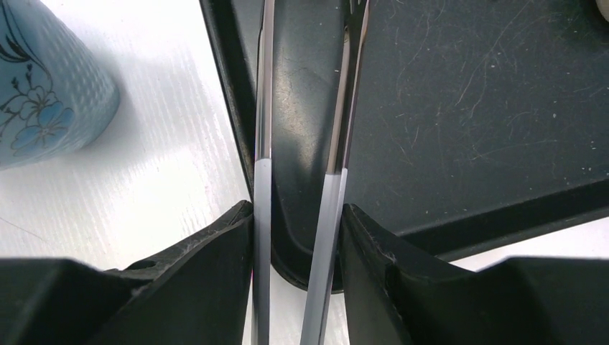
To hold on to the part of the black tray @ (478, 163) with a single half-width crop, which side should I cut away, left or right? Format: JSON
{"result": "left"}
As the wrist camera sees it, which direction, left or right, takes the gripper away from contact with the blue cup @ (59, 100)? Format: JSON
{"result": "right"}
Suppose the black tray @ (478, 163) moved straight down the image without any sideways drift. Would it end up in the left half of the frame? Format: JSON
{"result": "no"}
